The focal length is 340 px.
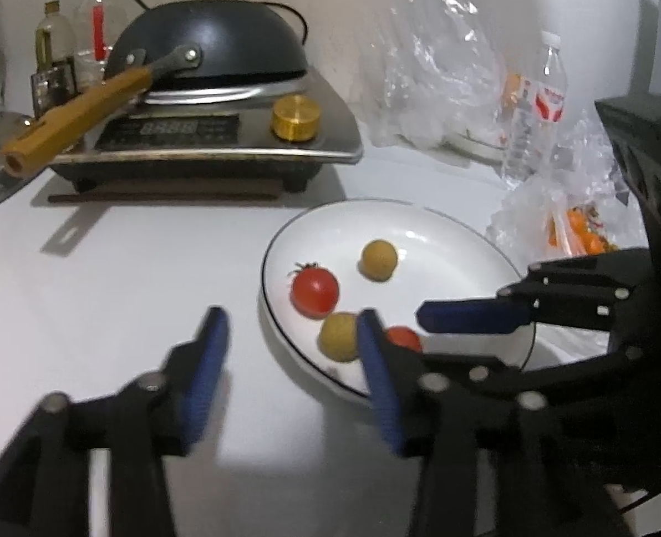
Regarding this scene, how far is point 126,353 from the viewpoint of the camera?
0.544 ft

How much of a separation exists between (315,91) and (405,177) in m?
0.148

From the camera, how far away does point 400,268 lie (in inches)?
9.65

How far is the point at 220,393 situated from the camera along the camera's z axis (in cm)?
16.2

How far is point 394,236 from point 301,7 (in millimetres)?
529

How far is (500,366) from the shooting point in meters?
0.115

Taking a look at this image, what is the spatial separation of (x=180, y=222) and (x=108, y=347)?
13.3cm

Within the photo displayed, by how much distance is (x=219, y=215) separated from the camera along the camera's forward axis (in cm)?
28.1

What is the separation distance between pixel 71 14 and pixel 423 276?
31.84 inches

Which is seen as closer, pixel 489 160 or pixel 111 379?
pixel 111 379

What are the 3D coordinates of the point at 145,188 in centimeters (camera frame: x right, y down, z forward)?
(-17.9, -7.6, 28.8)

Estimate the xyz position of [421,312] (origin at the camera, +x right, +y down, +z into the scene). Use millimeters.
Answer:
(48, 23, 172)

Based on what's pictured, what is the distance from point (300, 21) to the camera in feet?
1.711

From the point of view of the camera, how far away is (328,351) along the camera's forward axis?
0.171 metres

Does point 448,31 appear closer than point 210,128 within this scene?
No

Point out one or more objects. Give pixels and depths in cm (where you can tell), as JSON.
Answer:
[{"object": "yellow fruit", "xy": [340, 337], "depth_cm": 16.7}, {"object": "water bottle", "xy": [537, 114]}, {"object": "plate", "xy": [448, 252], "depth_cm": 25.6}]

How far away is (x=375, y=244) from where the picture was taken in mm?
224

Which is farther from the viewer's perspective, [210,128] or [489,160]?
[489,160]
